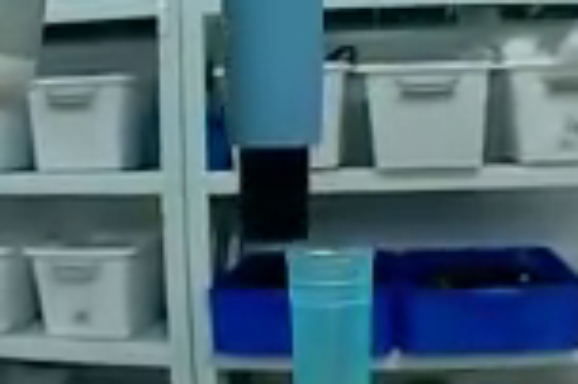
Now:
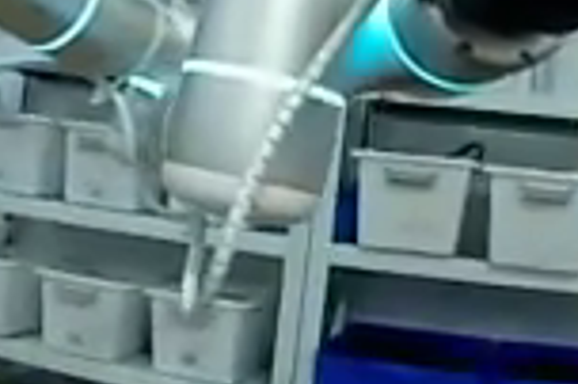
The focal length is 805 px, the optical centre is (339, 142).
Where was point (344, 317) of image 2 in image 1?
[238, 250]
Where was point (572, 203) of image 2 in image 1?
[457, 94]
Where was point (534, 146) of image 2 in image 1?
[409, 41]
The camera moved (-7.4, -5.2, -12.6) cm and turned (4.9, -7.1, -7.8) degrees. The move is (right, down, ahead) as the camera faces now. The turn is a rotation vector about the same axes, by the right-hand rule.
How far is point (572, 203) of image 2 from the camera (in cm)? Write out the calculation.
In image 1: (457, 94)
Lens distortion: too large to triangulate
Depth ~ 179.4 cm
